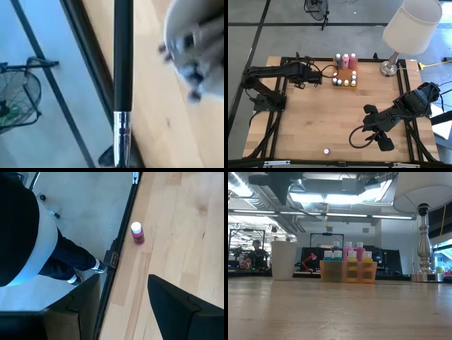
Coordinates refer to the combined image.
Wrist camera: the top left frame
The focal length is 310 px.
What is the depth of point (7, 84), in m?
1.80
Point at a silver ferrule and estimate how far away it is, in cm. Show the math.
Position in the image: (119, 149)
Edges: (122, 112), (122, 167)
Size in pixels = 167 − 112 = 55 px
Real size ≈ 1.9 cm
Depth = focal length × real size / size in pixels = 310 × 1.9 / 55 = 10.7 cm
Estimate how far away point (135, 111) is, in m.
0.44
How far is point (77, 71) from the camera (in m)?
1.73
